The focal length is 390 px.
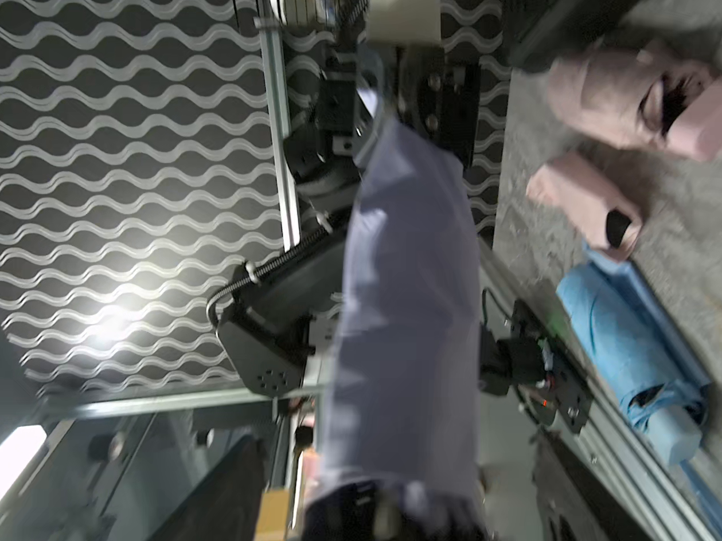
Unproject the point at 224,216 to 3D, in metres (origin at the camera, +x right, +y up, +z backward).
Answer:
(-0.248, 0.097, -0.737)

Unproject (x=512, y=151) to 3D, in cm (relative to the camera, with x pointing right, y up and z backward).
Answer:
(25.5, 18.7, -60.8)

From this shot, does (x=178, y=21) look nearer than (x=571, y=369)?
No

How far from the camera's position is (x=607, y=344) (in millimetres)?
340

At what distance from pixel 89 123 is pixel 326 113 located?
0.579 meters

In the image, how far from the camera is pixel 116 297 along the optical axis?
31.28 inches

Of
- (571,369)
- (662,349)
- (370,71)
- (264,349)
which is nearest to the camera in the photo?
(370,71)

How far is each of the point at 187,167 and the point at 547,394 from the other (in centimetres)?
67.2

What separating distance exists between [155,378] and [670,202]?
947 millimetres

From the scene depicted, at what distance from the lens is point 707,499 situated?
11.14 inches

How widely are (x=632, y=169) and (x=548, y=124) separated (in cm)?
17.1

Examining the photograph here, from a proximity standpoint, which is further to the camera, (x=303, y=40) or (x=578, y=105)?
(x=303, y=40)

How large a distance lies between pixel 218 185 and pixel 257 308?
1.269 ft

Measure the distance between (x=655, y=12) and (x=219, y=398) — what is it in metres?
0.943

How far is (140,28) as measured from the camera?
60.0 cm

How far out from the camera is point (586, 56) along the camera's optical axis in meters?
0.345

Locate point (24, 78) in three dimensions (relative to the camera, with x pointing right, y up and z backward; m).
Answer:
(-0.508, 0.276, -0.621)

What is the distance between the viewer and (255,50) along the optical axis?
2.026 feet

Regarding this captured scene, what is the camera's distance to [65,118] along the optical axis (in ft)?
2.129

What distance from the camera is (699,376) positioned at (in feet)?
0.957

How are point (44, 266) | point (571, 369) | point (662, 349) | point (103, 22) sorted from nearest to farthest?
point (662, 349), point (571, 369), point (103, 22), point (44, 266)

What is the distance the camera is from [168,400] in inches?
34.97

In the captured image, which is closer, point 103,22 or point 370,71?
point 370,71
